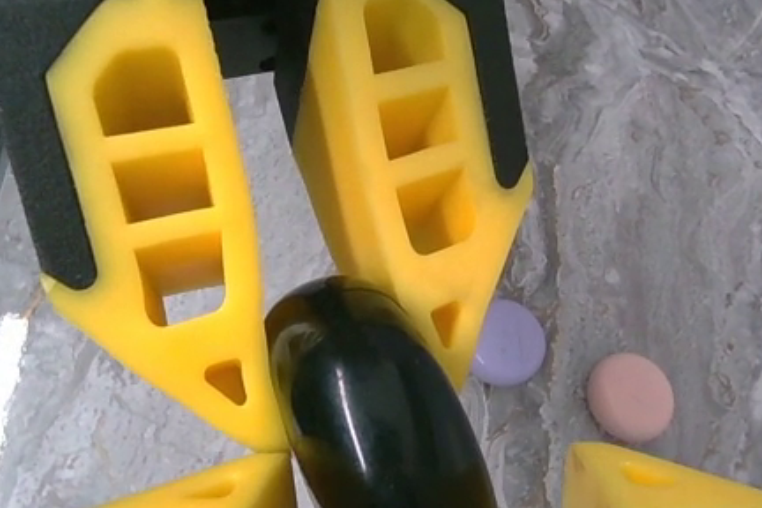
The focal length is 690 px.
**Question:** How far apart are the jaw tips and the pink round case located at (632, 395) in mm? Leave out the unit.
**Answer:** 315

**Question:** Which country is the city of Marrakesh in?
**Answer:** Morocco

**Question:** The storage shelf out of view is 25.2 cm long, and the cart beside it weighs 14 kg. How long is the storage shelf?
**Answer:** 25.2 cm

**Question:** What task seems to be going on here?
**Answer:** A gripper is grasping or reaching for a glossy black object on a marbled surface.

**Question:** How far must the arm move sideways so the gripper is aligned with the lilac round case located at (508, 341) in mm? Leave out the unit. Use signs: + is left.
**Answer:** -48

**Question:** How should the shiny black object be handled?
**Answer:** Hold it firmly but gently, since its smooth, curved surface could slip.

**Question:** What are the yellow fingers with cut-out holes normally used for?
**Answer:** Gripping and holding objects

